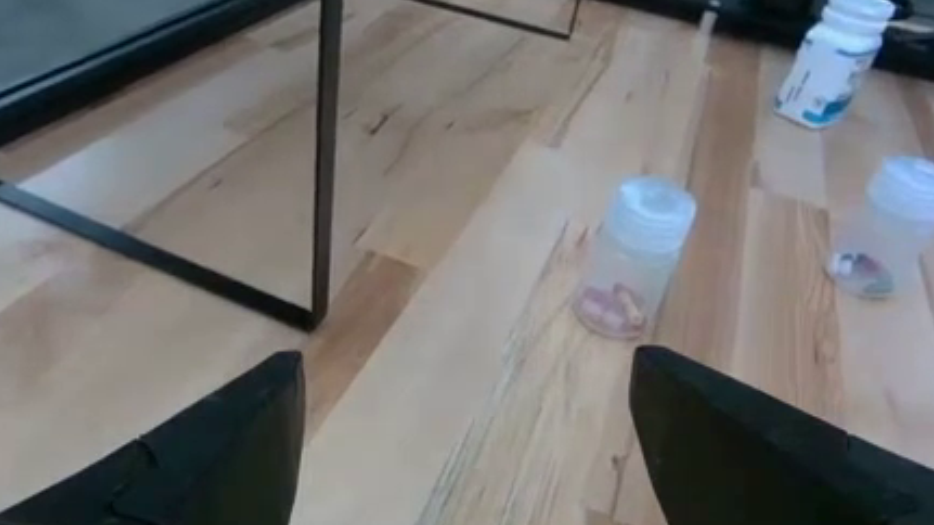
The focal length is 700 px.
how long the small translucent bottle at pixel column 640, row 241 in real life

6.8 cm

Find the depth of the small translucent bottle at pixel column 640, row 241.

26.8 cm

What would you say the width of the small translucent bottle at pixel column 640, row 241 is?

3.3 cm

